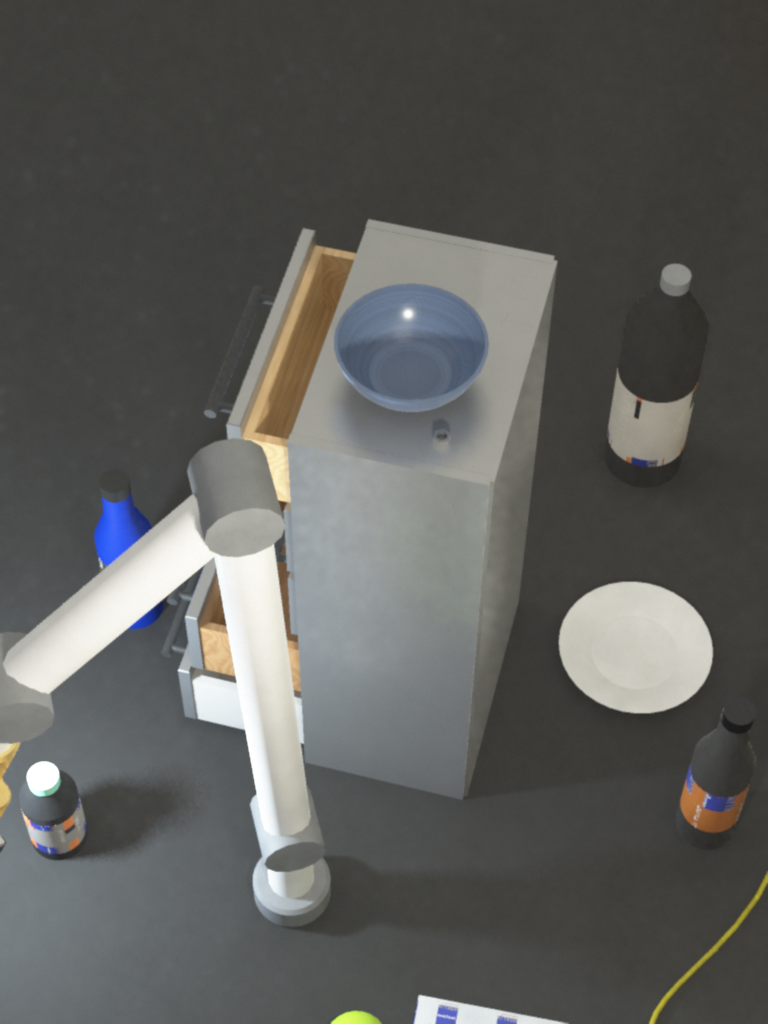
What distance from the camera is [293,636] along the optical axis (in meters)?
2.016

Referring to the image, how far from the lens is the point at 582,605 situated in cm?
216.4

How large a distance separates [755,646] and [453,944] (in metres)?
0.476

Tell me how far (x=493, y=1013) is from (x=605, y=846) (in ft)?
0.723

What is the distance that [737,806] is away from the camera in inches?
76.67

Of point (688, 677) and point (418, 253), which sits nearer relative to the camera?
point (418, 253)

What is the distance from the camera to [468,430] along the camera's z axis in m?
1.629

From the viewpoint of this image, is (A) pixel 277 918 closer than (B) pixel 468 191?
Yes

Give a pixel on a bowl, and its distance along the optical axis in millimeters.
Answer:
[411,346], 1673 millimeters

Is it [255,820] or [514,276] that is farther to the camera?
[255,820]

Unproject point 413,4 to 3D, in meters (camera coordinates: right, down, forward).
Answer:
(0.040, -0.695, 2.740)

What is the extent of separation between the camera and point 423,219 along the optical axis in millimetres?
2509

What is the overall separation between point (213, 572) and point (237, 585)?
0.470m

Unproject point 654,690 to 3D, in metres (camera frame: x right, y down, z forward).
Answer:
(0.286, 0.188, 2.112)

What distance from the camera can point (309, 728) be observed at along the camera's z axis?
200.6cm

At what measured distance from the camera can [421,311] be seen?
1.670 m

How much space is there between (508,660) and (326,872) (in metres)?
0.326

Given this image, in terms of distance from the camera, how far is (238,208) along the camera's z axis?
2.518 meters
